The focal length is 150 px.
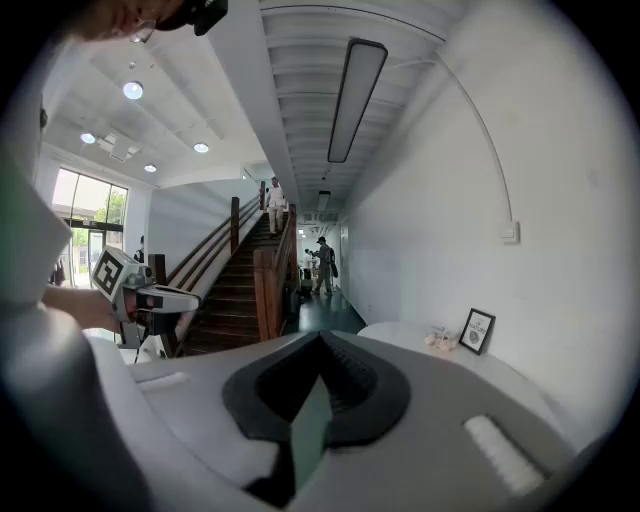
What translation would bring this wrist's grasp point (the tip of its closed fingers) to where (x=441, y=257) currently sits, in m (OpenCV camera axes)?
(0.845, -0.047, 0.765)

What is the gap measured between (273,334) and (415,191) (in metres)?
1.80

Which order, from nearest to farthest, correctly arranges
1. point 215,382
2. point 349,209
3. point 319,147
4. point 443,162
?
point 215,382 → point 443,162 → point 319,147 → point 349,209

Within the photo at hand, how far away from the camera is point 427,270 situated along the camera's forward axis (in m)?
1.01

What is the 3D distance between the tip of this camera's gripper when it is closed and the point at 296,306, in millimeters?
3044

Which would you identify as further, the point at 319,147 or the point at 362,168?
the point at 362,168

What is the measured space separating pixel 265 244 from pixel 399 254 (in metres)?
3.03

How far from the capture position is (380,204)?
1816 mm

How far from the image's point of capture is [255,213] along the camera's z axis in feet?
16.11

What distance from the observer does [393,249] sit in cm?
155.1

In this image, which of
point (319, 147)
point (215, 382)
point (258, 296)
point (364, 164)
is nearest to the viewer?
point (215, 382)

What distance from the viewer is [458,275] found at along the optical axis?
0.72m

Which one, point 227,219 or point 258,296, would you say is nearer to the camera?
point 258,296

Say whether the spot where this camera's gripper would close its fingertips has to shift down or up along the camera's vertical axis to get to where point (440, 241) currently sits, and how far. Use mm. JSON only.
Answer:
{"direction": "up", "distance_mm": 157}

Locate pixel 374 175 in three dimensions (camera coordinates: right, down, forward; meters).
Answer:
(0.785, -1.152, 1.926)

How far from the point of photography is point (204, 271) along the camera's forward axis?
224.3 cm

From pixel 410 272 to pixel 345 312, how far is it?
7.177ft

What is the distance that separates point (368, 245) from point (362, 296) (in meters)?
0.93

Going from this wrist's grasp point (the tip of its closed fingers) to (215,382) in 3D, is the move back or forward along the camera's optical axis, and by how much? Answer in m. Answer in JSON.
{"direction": "back", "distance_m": 0.063}

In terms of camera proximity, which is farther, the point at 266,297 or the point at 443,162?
the point at 266,297

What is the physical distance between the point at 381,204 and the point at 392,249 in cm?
62.5

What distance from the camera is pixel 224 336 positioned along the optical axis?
1649 mm

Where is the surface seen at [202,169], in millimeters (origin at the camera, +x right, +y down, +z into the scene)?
(-4911, -3675, 4916)

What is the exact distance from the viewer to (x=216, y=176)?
5.24 meters

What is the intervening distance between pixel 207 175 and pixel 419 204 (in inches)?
293.16

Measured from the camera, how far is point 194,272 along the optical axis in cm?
201.6

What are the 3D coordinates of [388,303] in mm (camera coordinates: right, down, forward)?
(810, 549, 1636)
